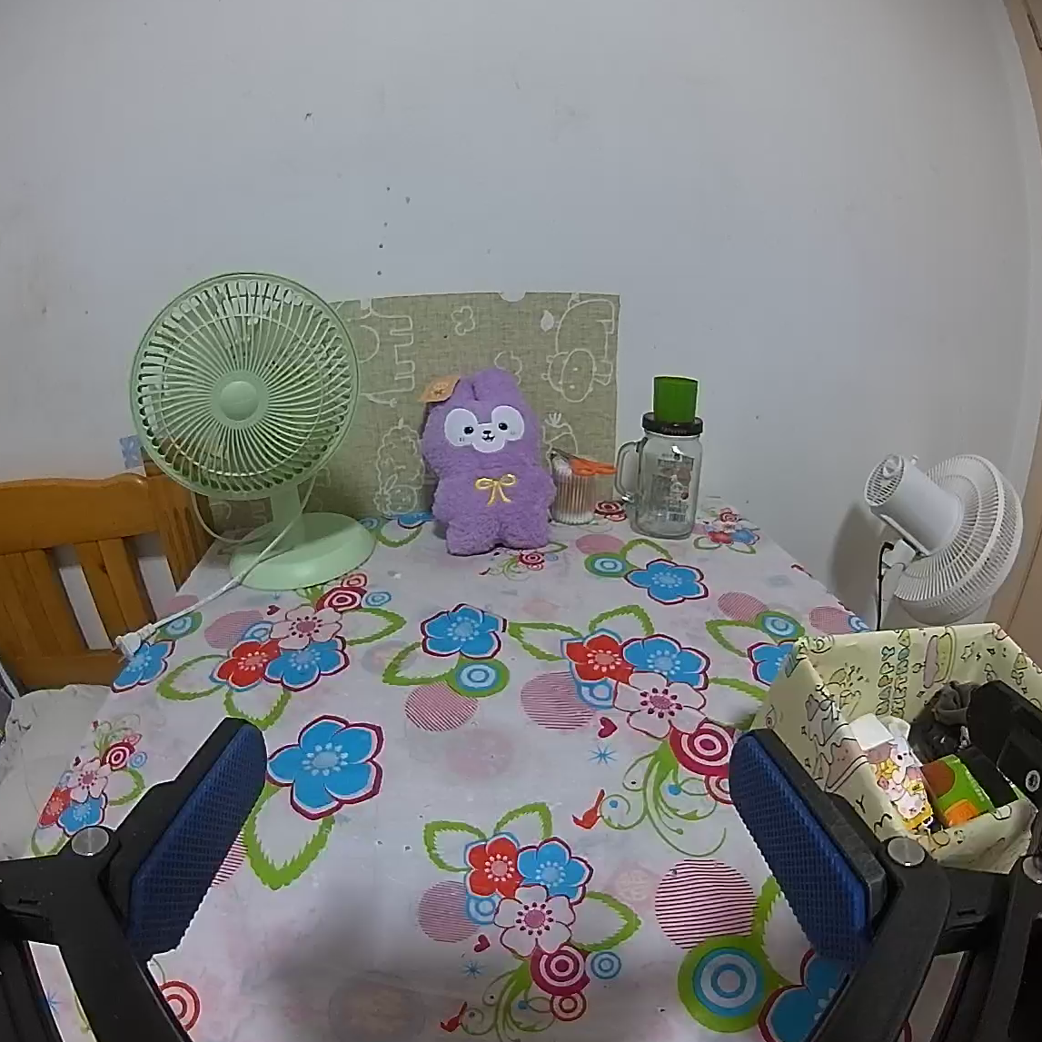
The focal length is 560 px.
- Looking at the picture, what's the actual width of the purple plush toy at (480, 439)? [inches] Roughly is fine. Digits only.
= 5
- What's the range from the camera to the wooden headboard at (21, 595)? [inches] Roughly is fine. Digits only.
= 26
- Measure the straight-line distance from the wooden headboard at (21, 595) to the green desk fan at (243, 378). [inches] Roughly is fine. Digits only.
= 25
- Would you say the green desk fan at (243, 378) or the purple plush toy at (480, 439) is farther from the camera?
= purple plush toy
